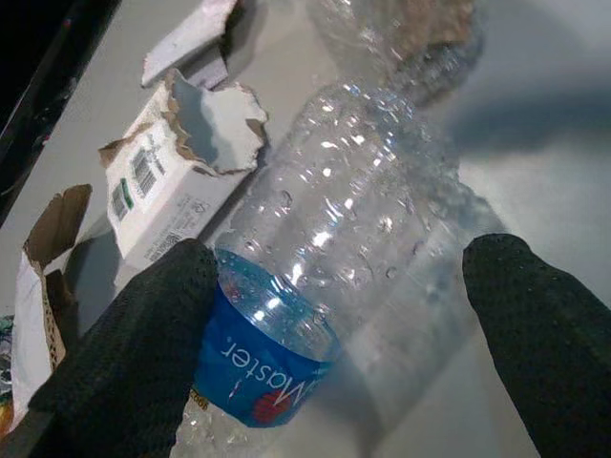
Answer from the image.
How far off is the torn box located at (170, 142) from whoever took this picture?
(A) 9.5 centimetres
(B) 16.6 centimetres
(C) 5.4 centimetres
B
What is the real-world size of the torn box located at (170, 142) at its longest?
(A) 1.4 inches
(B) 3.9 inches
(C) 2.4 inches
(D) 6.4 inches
B
